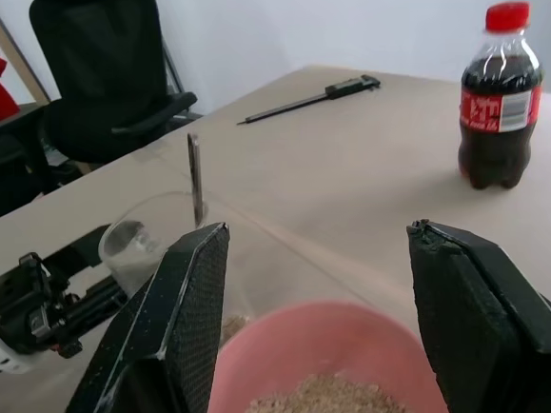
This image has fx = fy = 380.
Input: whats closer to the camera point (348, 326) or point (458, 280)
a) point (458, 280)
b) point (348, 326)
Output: a
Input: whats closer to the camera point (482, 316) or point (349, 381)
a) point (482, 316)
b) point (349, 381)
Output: a
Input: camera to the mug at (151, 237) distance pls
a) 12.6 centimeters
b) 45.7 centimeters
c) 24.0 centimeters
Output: c
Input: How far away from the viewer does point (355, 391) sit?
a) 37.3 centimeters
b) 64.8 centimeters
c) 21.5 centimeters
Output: c
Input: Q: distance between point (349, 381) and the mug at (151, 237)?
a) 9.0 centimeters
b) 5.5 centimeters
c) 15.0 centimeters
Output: c
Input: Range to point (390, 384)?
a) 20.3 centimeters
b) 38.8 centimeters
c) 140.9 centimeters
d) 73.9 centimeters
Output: a
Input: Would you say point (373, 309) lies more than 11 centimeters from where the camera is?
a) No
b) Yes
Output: b
